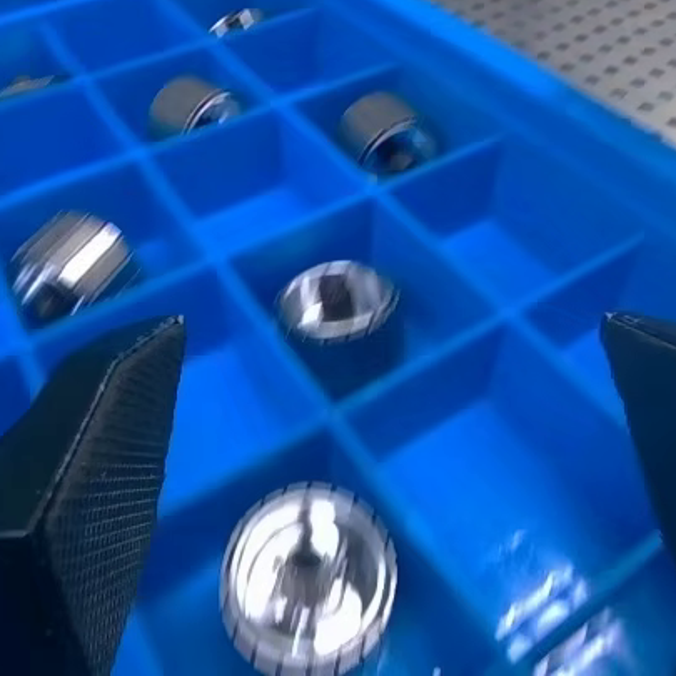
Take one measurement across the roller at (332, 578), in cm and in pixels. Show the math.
Real size ≈ 3.5 cm
Edges: (221, 578), (398, 578)
Size in the image = 398 − 221 = 177 px
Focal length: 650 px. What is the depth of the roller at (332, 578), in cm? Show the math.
Depth = focal length × real size ÷ size in the image = 650 × 3.5 ÷ 177 = 12.9 cm
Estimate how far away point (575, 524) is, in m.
0.154
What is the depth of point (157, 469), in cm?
8.8
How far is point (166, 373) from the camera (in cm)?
9.4
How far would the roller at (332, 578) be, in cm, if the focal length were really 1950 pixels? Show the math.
Depth = focal length × real size ÷ size in the image = 1950 × 3.5 ÷ 177 = 38.6 cm
